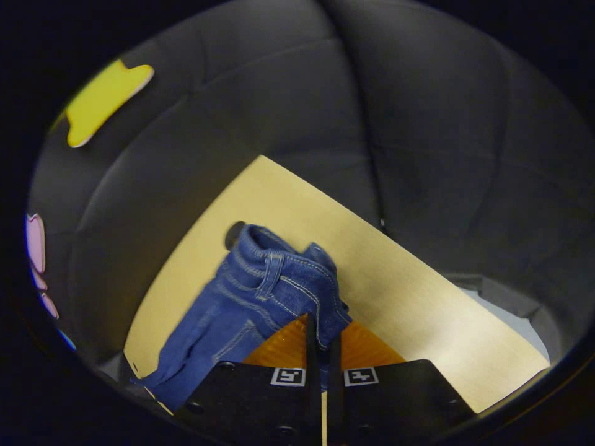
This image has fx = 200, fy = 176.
Estimate the camera's range to the point at (237, 110). Give it in cm. Answer: 26.1cm.
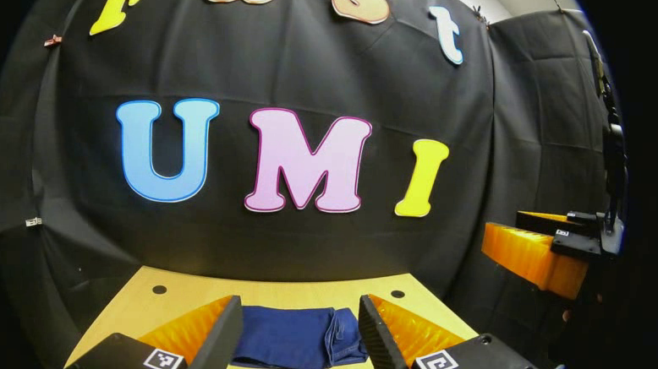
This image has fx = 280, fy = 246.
Estimate the camera's range to the point at (442, 352). Give it in cm. Answer: 6.5cm.
